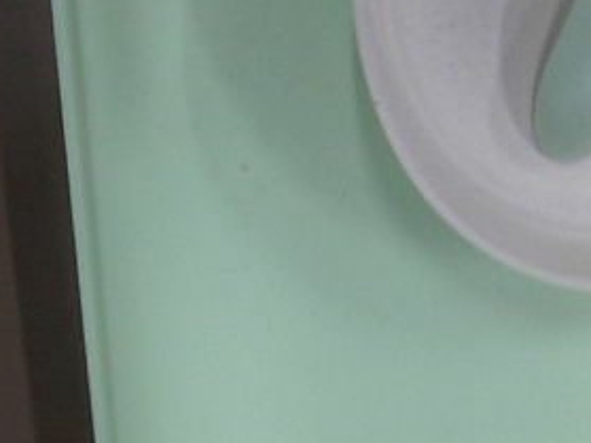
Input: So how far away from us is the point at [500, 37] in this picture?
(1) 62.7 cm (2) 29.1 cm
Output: 2
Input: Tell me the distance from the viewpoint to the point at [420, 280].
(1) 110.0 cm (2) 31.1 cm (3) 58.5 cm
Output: 2
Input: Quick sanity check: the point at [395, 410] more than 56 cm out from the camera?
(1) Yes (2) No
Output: 2
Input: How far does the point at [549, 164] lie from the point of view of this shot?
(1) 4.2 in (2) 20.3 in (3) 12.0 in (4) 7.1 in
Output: 3
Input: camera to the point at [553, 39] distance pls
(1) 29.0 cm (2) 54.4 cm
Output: 1
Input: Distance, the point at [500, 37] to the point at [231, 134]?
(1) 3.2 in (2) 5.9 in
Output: 1
